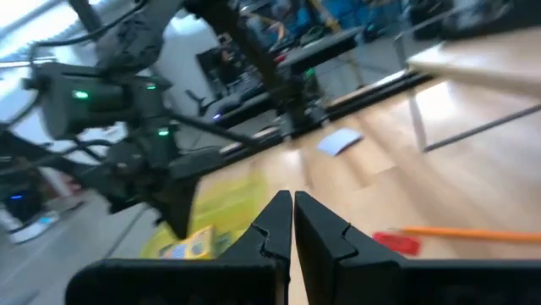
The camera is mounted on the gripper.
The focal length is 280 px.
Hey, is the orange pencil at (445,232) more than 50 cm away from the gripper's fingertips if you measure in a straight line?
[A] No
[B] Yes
A
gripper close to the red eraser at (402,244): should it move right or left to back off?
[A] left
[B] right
A
